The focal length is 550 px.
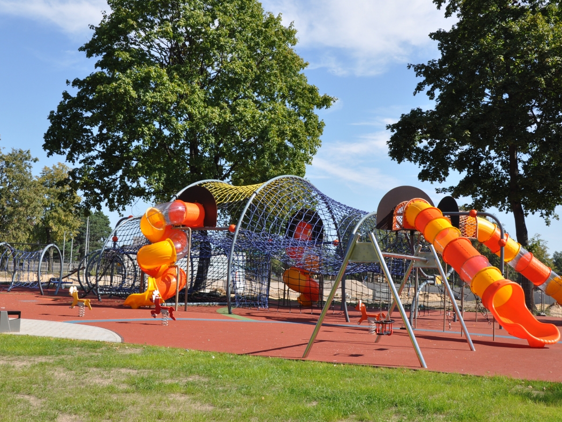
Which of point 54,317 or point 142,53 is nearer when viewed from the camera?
point 54,317

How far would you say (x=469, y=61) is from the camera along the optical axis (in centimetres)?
2256

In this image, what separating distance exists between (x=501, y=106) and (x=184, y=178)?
44.3ft

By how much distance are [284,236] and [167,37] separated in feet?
33.5

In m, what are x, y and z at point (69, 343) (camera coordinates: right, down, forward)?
(-3.67, 2.29, 9.56)

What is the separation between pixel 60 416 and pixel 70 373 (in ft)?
6.60

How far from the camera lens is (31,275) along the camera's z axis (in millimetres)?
39337

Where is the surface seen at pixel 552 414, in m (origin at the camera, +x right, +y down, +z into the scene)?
(2.73, 2.05, 5.59)

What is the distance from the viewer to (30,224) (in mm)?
47722

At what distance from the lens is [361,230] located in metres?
20.5

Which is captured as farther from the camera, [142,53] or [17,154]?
[17,154]

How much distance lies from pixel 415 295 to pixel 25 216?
40.7m

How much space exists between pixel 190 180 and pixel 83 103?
6.26 metres

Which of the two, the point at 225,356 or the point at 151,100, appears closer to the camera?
the point at 225,356

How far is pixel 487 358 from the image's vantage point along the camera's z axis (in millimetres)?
10018

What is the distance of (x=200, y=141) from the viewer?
2403 centimetres

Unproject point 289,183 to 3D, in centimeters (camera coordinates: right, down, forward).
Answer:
(33, -107, 2163)

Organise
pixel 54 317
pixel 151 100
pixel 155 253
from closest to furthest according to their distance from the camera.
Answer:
pixel 54 317 < pixel 155 253 < pixel 151 100

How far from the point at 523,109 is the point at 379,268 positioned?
857 centimetres

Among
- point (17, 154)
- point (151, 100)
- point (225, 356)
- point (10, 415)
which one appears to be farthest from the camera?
point (17, 154)

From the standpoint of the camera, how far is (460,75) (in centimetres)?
2328

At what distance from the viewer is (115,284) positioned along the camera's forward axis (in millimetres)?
30159

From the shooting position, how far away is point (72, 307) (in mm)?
16604
